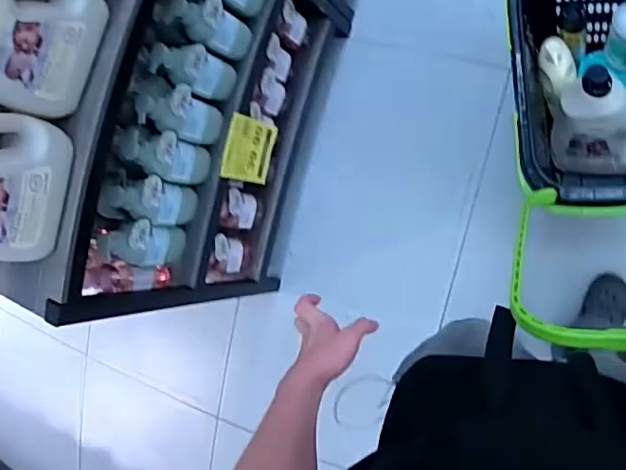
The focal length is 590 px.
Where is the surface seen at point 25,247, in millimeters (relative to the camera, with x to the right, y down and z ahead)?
(-463, 10, 846)

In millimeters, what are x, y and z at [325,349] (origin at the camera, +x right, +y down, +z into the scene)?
(13, 129, 655)

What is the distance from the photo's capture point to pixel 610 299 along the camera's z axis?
130.1 centimetres

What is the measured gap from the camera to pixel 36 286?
3.130 ft

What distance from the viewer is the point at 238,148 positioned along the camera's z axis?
1.291 m

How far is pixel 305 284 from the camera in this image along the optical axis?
5.476 feet

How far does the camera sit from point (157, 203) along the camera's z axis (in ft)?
3.747

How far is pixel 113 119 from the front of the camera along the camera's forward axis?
36.79 inches

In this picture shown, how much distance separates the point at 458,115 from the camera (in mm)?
1592

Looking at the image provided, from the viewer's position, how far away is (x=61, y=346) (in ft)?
7.037

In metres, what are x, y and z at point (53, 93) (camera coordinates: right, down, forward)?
(-0.411, -0.219, 0.823)

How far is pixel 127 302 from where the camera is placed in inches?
47.27
